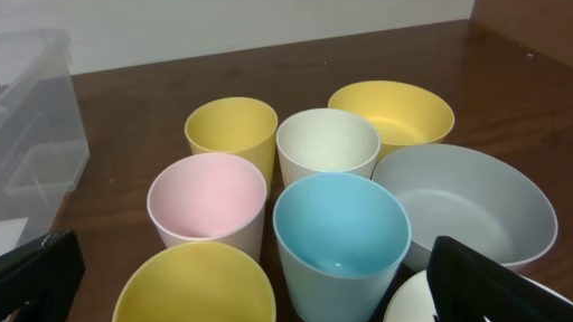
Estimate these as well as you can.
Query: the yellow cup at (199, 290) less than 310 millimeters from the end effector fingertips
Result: Yes
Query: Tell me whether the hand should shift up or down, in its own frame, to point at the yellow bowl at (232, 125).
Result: Down
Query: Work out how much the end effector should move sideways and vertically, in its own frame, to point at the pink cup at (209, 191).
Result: 31 millimeters left, then 86 millimeters down
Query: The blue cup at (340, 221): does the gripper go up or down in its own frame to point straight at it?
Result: Down
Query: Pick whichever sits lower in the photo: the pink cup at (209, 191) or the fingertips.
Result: The fingertips
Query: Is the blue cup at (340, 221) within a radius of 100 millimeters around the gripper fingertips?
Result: No
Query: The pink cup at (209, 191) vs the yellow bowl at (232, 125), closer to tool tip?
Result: The pink cup
